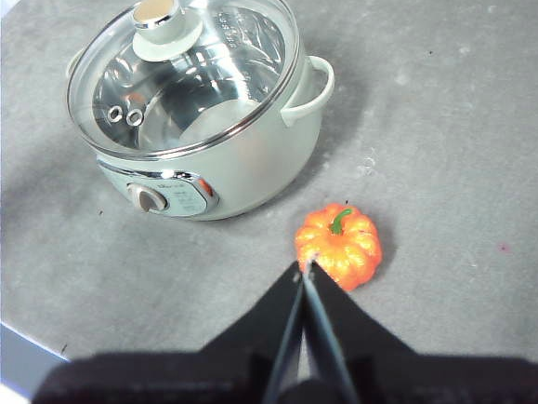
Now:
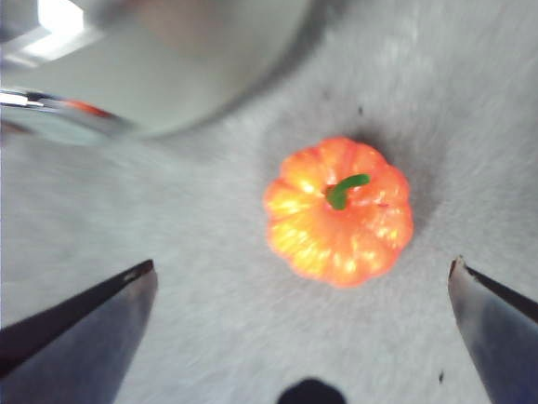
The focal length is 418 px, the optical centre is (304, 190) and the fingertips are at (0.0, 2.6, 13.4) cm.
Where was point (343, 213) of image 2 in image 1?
[339, 236]
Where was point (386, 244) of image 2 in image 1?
[365, 251]
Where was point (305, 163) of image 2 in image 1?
[317, 214]
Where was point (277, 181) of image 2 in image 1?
[302, 226]
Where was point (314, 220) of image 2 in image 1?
[323, 241]
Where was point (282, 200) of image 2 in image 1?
[305, 234]
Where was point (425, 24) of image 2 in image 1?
[378, 158]
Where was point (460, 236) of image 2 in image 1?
[412, 265]
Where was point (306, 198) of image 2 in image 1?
[318, 231]
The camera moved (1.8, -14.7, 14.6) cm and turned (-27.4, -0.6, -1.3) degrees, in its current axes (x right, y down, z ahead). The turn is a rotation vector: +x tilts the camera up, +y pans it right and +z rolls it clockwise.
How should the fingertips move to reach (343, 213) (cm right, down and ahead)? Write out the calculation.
Match in image 1: (339, 236)
Lens distortion: small
Corrected for the turn = (339, 236) rotated by (27.4, 0.6, 1.3) degrees = (347, 29)
Shift in y = 29 − 213 = -184 px
Pixels from centre = 29 − 190 = -161 px
Depth = (focal length × move down − pixels from centre × move ahead) / shift = (418 × (-14.7) − (-161) × 14.6) / (-184) = (-6144.6 − (-2350.6)) / (-184) = -3794 / (-184) = 20.6 cm
Right of the camera = (x − centre x) × depth / focal length = (343 − 304) × 20.6 / 418 = 1.9 cm
Down from the camera = (y − centre y) × depth / focal length = (213 − 190) × 20.6 / 418 = 1.1 cm
From the fingertips = (right, down, depth) − fingertips = (1.9, 1.1, 20.6) − (0.0, 2.6, 13.4) = (1.9, -1.5, 7.2) cm
Would closing now pinch that exact spot? no
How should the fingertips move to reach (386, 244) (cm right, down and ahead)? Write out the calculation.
Match in image 1: (365, 251)
Lens distortion: small
Corrected for the turn = (365, 251) rotated by (27.4, 0.6, 1.3) degrees = (373, 47)
Shift in y = 47 − 244 = -197 px
Pixels from centre = 47 − 190 = -143 px
Depth = (focal length × move down − pixels from centre × move ahead) / shift = (418 × (-14.7) − (-143) × 14.6) / (-197) = (-6144.6 − (-2087.8)) / (-197) = -4056.8 / (-197) = 20.6 cm
Right of the camera = (x − centre x) × depth / focal length = (386 − 304) × 20.6 / 418 = 4.0 cm
Down from the camera = (y − centre y) × depth / focal length = (244 − 190) × 20.6 / 418 = 2.7 cm
From the fingertips = (right, down, depth) − fingertips = (4.0, 2.7, 20.6) − (0.0, 2.6, 13.4) = (4.0, 0.1, 7.2) cm
Would closing now pinch that exact spot? no
